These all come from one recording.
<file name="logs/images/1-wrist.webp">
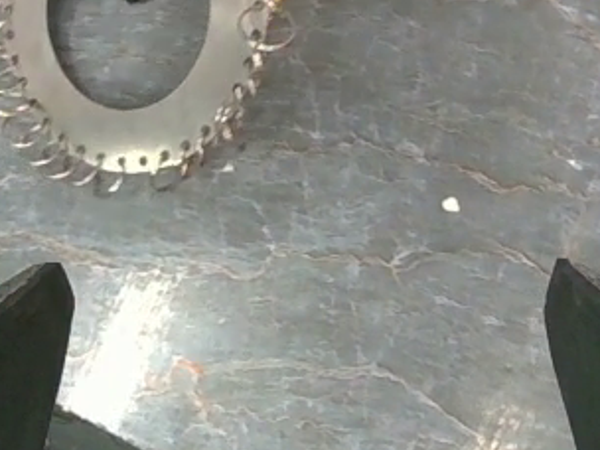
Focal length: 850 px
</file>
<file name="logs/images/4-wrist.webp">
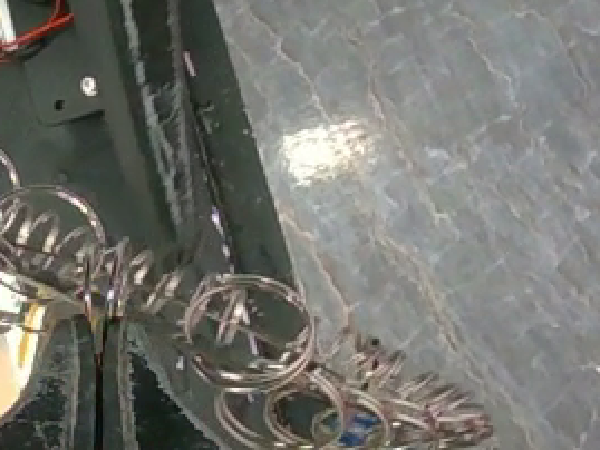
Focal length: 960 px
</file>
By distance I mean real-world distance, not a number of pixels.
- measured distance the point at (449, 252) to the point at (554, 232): 1.9 inches.
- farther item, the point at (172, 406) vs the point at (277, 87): The point at (277, 87).
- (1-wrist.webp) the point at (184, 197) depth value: 14.8 inches.
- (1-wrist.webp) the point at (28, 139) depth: 15.3 inches.
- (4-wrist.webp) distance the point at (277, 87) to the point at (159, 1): 15.8 inches.
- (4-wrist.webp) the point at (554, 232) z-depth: 19.5 inches.
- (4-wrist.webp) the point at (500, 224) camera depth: 19.6 inches.
